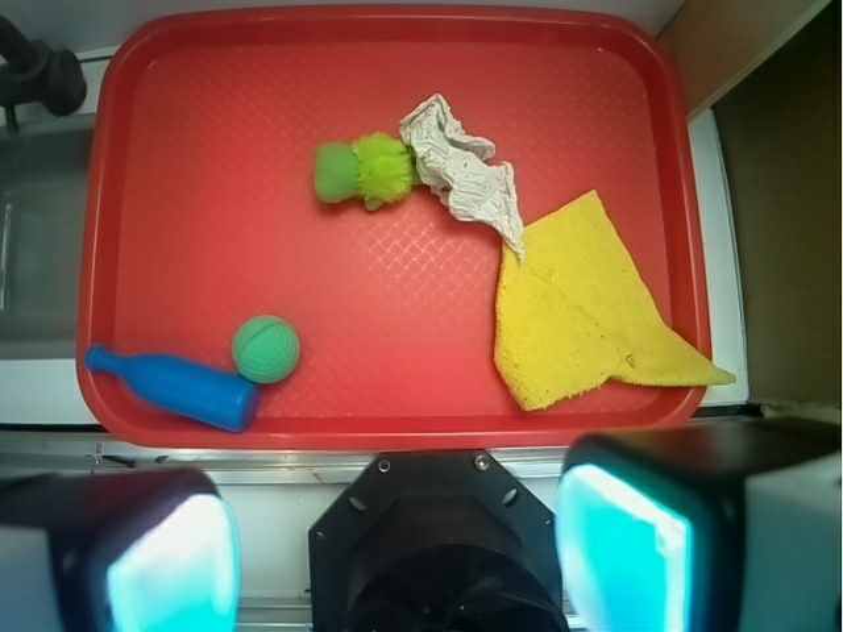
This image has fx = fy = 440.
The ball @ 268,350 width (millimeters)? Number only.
38
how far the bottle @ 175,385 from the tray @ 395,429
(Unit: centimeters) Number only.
13.3
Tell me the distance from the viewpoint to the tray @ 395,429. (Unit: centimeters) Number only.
27.3
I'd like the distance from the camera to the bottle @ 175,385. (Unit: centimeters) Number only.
24.8
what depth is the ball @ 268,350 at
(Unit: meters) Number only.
0.249
